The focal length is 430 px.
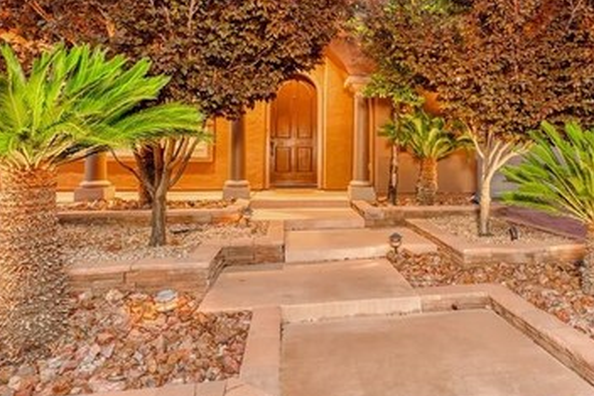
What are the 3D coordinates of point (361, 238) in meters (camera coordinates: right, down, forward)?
(0.93, 0.54, 5.88)

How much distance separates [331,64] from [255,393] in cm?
867

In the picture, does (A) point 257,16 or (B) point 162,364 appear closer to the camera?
(B) point 162,364

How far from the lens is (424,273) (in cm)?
468

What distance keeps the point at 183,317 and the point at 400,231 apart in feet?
11.6

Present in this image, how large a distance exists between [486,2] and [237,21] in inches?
108

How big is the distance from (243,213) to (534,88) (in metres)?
4.71

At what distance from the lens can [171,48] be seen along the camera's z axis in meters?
4.25

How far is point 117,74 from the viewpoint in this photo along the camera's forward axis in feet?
11.1

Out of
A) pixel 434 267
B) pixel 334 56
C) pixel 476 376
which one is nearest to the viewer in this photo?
pixel 476 376

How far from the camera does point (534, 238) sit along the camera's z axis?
5.26 m

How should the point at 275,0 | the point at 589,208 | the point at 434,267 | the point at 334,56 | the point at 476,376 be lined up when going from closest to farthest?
the point at 476,376 < the point at 589,208 < the point at 275,0 < the point at 434,267 < the point at 334,56

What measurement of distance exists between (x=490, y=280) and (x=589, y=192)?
1.37 meters

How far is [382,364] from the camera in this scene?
9.85ft

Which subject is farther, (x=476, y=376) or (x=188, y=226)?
(x=188, y=226)

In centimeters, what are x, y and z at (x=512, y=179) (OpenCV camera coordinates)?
(231, -20, 431)

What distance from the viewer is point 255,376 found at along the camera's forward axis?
2669 millimetres

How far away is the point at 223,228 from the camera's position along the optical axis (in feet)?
21.1

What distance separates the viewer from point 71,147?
10.9ft

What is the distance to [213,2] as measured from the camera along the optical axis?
14.2 feet

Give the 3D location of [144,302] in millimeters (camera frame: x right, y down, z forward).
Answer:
(-1271, 882, 4059)

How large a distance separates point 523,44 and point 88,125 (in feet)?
14.1

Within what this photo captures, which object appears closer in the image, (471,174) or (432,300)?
(432,300)
